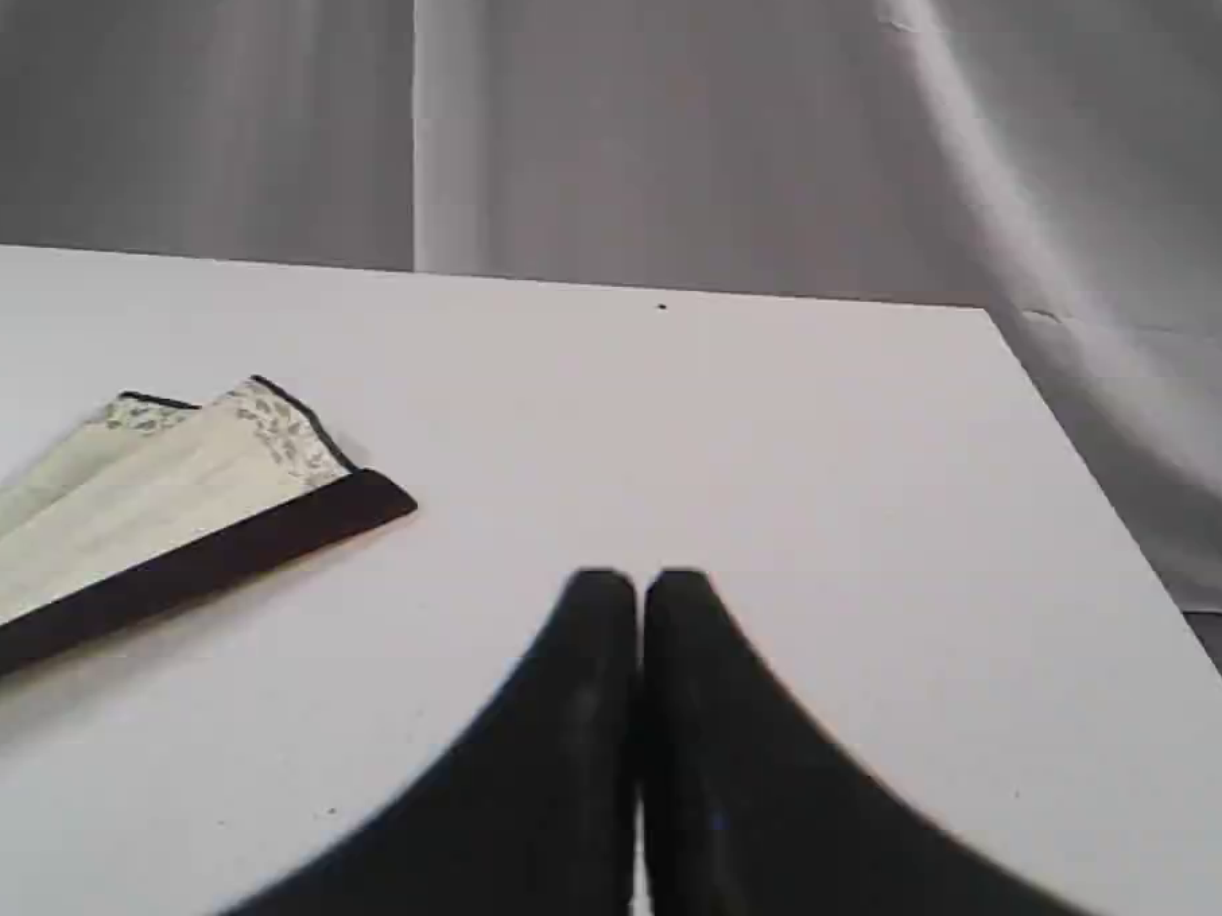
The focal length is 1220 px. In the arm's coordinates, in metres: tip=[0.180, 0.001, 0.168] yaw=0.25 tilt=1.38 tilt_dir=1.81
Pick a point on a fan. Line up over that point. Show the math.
Fan: at (104, 492)
Going straight down, the gripper lands: below the image
Gap right in the image ≈ -0.181 m
Gap up in the image ≈ 0.290 m
Image right, in the arm's axes = (cos(yaw), sin(yaw)) = (cos(0.25), sin(0.25)) = (0.969, 0.247)
Image up, in the arm's axes = (-sin(yaw), cos(yaw)) = (-0.247, 0.969)
Move = gap right · image right + gap up · image up = -0.181 · (0.969, 0.247) + 0.290 · (-0.247, 0.969) = (-0.247, 0.236) m
Goal = tip + move = (0.180, 0.001) + (-0.247, 0.236) = (-0.067, 0.237) m
Distance to move = √((-0.247)² + 0.236²) = 0.342 m
Already lined up (within 0.02 m)? 0.342 ≥ 0.02, so no
